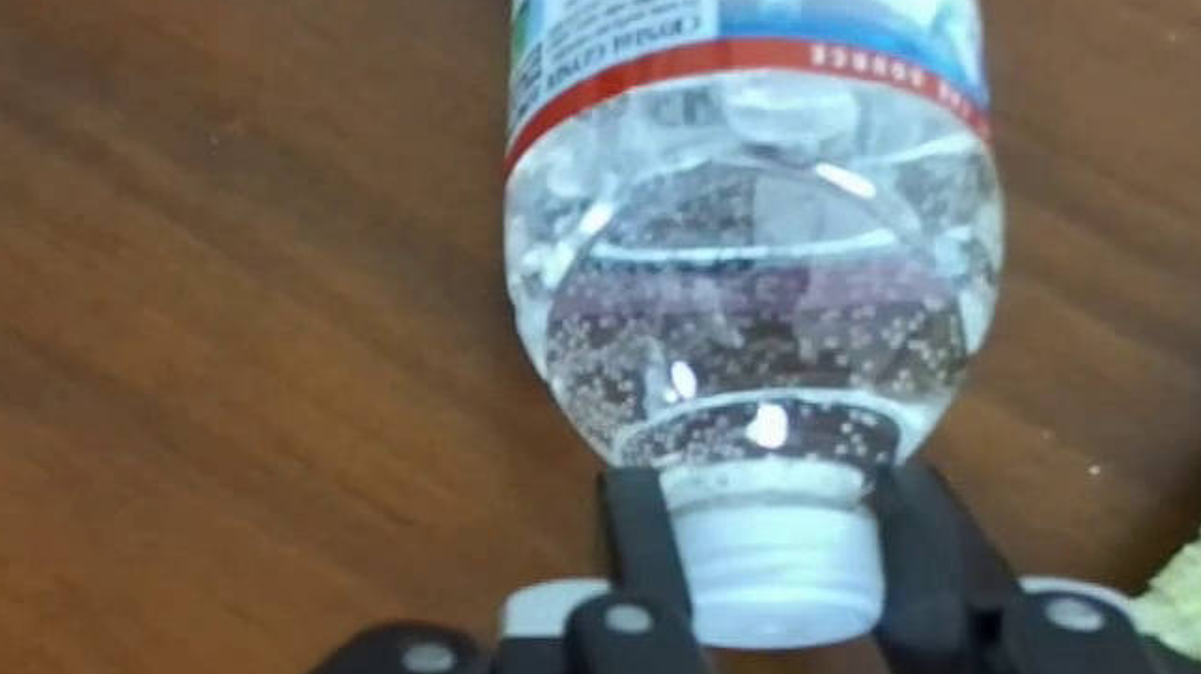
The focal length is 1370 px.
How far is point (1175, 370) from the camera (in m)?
0.22
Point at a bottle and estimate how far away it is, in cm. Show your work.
Location: (753, 185)
Edges: (508, 184), (996, 184)
Apparent size = 996 − 508 = 488 px
Actual size ≈ 5.9 cm
Distance = focal length × actual size / apparent size = 1370 × 5.9 / 488 = 16.6 cm
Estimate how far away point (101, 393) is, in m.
0.20
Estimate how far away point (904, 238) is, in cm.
15.6
